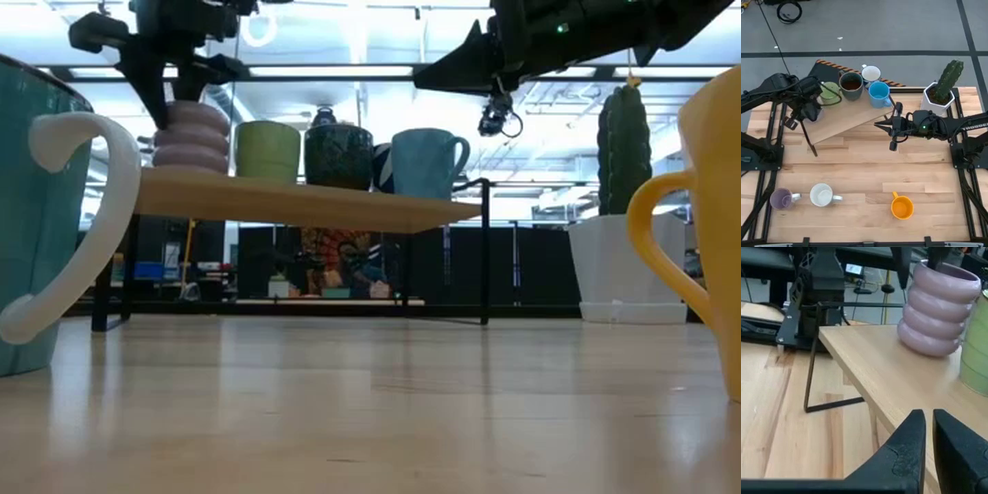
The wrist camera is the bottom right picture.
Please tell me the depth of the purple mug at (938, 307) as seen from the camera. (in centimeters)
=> 32.8 cm
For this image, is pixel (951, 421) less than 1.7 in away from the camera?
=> no
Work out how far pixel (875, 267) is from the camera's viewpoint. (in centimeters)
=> 97.7 cm
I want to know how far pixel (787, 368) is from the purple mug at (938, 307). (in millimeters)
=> 317 mm
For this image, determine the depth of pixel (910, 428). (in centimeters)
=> 8.5 cm
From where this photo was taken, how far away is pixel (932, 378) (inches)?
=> 12.7 in
